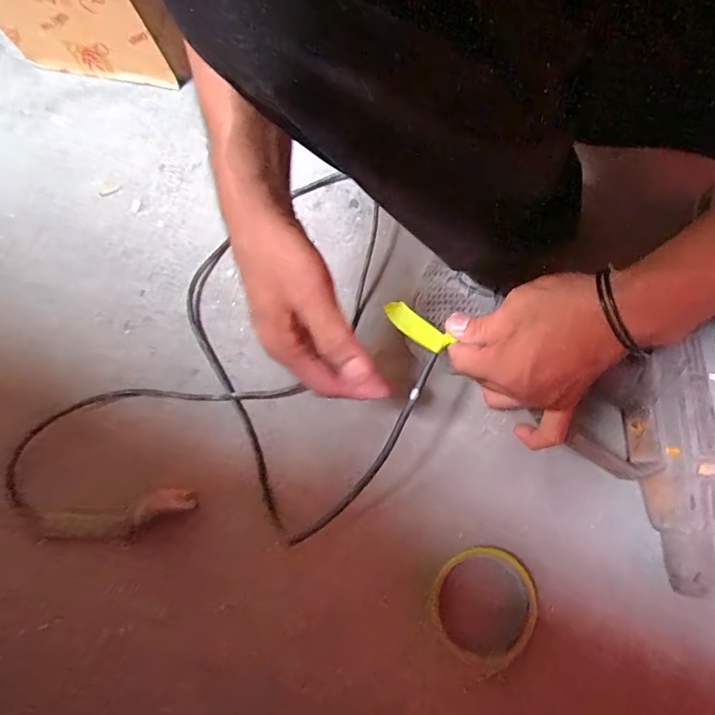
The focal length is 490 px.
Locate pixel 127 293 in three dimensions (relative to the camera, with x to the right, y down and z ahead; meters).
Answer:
(-0.262, -0.078, 0.639)

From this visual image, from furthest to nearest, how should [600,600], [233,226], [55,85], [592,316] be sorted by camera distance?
1. [55,85]
2. [600,600]
3. [233,226]
4. [592,316]

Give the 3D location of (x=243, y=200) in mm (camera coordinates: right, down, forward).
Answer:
(-72, -106, 340)

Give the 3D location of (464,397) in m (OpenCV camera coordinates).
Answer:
(0.112, 0.040, 0.488)

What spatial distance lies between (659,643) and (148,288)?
64.2cm

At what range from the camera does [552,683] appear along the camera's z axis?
39.3 cm

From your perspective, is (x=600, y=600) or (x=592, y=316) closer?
(x=592, y=316)

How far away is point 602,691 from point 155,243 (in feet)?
2.201

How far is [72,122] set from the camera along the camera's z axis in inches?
30.48

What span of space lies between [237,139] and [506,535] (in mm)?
387

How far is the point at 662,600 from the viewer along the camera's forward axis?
391 millimetres

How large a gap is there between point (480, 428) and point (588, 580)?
0.163 meters

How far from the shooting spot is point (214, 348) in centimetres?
57.5

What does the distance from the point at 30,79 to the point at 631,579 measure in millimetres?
1025

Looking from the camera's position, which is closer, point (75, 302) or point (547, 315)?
point (547, 315)

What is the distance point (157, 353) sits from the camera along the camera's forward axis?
1.954ft

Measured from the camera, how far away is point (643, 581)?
401mm

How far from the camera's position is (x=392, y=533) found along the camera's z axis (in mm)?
462

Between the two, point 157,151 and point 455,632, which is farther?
point 157,151

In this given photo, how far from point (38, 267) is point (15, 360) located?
0.391ft

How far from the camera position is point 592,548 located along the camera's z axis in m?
0.421

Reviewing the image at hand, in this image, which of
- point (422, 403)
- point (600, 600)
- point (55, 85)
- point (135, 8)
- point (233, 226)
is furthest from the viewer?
point (55, 85)

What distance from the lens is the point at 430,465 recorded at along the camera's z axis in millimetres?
476
